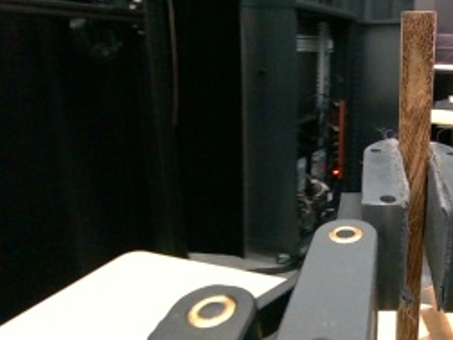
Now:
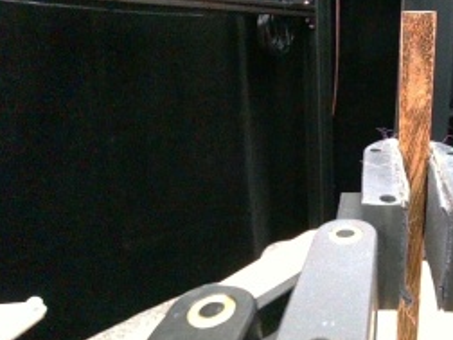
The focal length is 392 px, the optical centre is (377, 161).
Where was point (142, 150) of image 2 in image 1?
out of view
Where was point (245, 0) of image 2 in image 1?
[50, 3]
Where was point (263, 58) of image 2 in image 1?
[82, 66]
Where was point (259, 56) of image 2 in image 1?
[76, 64]
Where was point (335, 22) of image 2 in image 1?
[169, 29]
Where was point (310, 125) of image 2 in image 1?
[148, 137]
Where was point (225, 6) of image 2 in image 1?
[19, 7]
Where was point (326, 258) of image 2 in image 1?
on the gripper
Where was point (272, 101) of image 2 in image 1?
[98, 113]
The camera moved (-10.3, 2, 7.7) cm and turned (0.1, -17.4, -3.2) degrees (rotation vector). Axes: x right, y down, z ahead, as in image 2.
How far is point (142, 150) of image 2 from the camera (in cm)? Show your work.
Match in image 1: out of view, so can't triangulate
Estimated depth ≈ 106.9 cm
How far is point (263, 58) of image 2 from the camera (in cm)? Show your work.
Match in image 1: (82, 66)
Lens distortion: too large to triangulate
Estimated depth ≈ 130.7 cm
